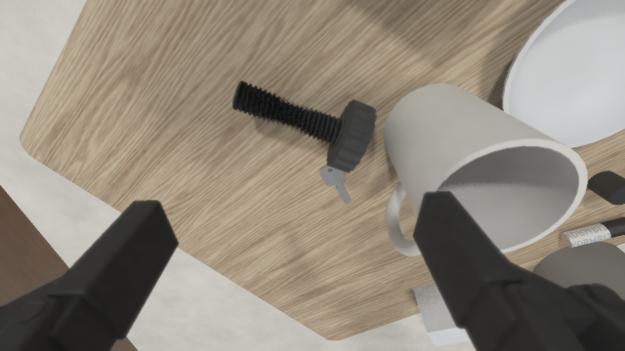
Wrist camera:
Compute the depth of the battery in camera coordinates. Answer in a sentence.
Judging by eye, the battery is 22.7 centimetres from the camera.
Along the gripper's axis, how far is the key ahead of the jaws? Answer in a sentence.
Along where the gripper points, the separation between its tips and the key is 11.1 centimetres.
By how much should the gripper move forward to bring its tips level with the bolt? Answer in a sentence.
Measured along the approach axis, the fingertips are short of the bolt by 8.6 centimetres.
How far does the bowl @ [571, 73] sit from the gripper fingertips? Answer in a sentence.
The gap from the gripper tips to the bowl is around 20.7 centimetres.
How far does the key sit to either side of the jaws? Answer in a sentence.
The TCP must translate sideways to align with the key, by 2.9 centimetres to the right.
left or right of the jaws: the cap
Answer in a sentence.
In this image, the cap sits on the gripper's right.
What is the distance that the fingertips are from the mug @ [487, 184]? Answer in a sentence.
The gap from the gripper tips to the mug @ [487, 184] is around 14.0 centimetres.
